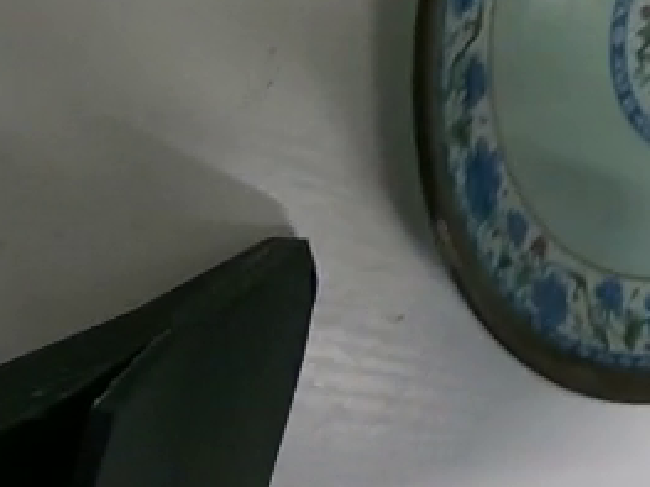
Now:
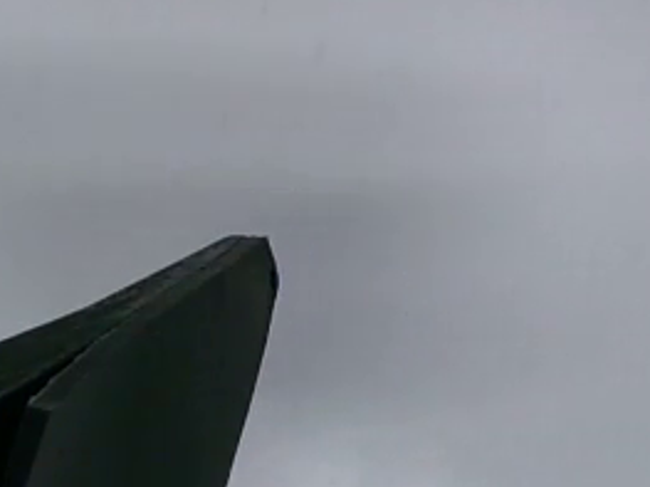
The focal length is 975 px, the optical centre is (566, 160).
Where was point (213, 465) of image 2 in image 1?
on the gripper
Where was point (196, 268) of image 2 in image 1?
on the gripper
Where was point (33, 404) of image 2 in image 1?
on the gripper
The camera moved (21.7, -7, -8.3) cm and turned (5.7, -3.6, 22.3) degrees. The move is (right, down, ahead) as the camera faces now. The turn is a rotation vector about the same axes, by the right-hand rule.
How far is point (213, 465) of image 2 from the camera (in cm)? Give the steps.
Same point in image 1: it moves with the camera, so can't triangulate
Estimated depth ≈ 12.8 cm
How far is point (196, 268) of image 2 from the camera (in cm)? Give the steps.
Same point in image 1: it moves with the camera, so can't triangulate
Estimated depth ≈ 12.8 cm
